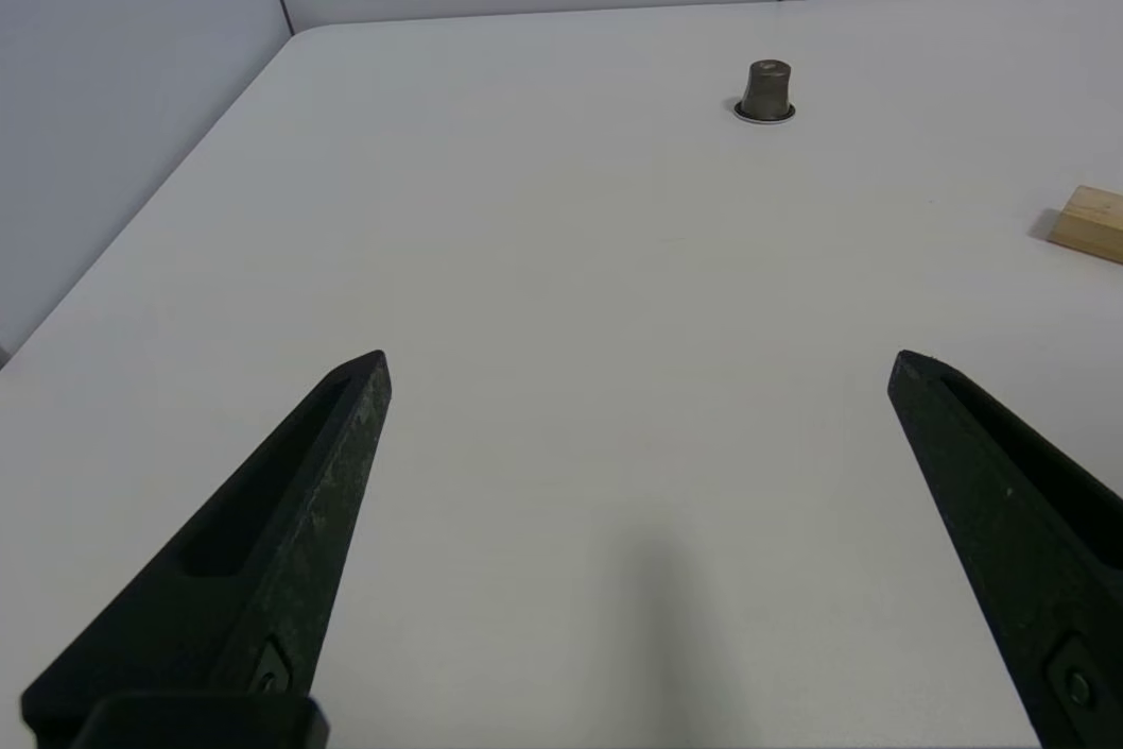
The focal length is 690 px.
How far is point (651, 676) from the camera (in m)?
0.18
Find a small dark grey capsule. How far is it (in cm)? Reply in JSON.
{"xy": [765, 107], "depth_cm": 39.2}
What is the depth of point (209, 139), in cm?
42.7
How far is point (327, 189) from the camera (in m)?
0.37
